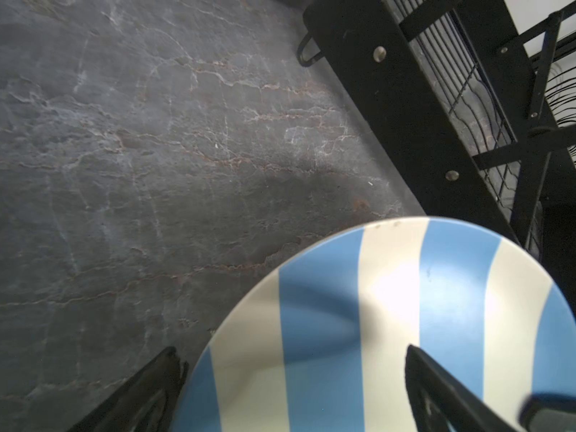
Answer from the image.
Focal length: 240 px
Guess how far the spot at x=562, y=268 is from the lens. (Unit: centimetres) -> 31.0 centimetres
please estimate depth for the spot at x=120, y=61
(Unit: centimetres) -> 13.3 centimetres
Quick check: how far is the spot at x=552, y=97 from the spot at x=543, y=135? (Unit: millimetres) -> 741 millimetres
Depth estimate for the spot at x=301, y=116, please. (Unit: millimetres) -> 189 millimetres
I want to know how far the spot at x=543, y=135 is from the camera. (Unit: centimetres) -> 13.6 centimetres
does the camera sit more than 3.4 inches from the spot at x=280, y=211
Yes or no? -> yes
